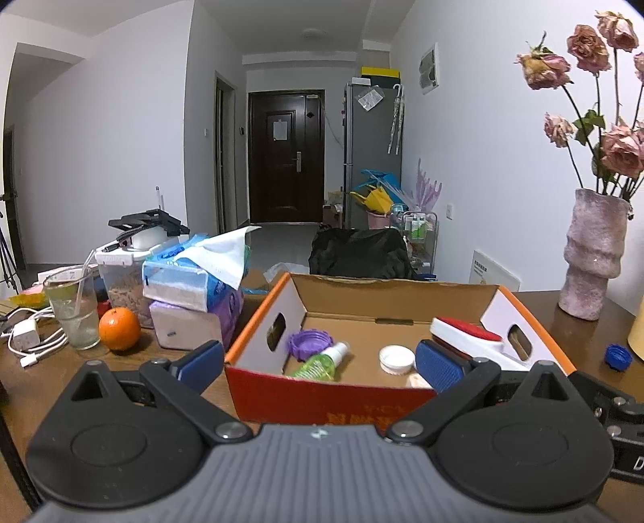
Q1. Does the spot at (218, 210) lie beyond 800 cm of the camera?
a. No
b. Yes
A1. a.

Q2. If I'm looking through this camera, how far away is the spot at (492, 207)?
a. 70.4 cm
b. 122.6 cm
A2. b.

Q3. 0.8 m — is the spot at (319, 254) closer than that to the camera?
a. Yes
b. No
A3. b.

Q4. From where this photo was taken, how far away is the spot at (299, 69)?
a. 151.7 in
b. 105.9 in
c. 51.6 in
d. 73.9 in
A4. a.

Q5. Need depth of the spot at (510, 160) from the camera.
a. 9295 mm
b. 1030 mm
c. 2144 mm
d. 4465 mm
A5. b.

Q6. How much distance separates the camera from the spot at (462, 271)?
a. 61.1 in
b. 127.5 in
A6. a.

